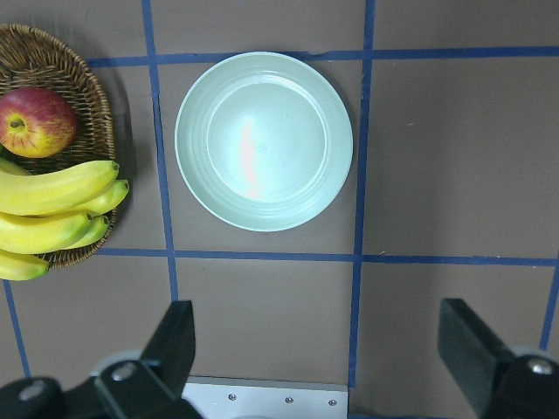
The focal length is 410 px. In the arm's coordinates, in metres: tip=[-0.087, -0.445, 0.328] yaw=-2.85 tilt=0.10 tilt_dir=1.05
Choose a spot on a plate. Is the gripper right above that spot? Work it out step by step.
Plate: at (265, 139)
Where the gripper would land: (323, 165)
Error right in the image ≈ -0.067 m
Error up in the image ≈ 0.030 m
Image right, in the arm's axes = (cos(yaw), sin(yaw)) = (cos(-2.85), sin(-2.85)) = (-0.958, -0.287)
Image up, in the arm's axes = (-sin(yaw), cos(yaw)) = (0.287, -0.958)
Move = error right × image right + error up × image up = -0.067 × (-0.958, -0.287) + 0.030 × (0.287, -0.958) = (0.073, -0.010) m
Goal = tip + move = (-0.087, -0.445) + (0.073, -0.010) = (-0.014, -0.455) m
Distance to move = √(0.073² + (-0.010)²) = 0.074 m
Lined up (within 0.02 m)? 0.074 ≥ 0.02, so no
